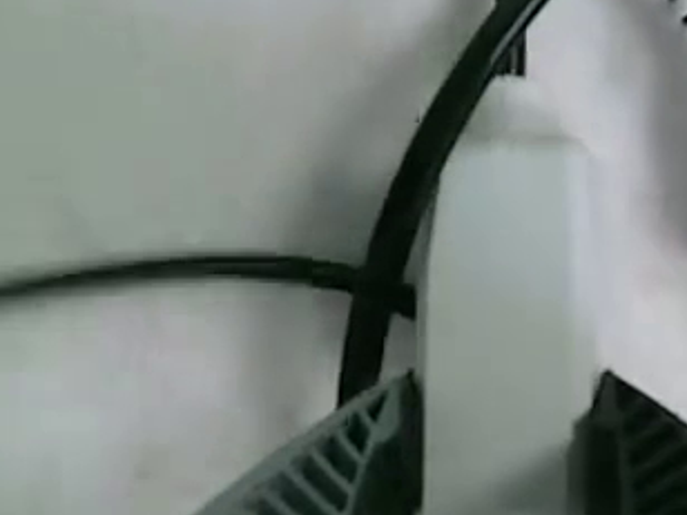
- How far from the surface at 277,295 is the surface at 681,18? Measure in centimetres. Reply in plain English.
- Best guess: 6.4 cm.
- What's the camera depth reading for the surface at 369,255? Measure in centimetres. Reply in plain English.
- The surface at 369,255 sits about 13.7 cm away.
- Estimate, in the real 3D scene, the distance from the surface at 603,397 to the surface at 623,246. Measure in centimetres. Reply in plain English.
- ~2.4 cm
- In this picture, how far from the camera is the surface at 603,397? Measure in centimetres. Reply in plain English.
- Around 12.0 cm.
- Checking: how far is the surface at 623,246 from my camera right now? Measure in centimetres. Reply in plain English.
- About 13.3 cm from the camera.
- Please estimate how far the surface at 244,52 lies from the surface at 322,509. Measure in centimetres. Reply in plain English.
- About 5.9 cm, straight-line.
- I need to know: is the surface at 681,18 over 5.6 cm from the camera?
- Yes.
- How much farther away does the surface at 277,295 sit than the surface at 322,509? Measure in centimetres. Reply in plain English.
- The surface at 277,295 sits 3.6 cm further back.
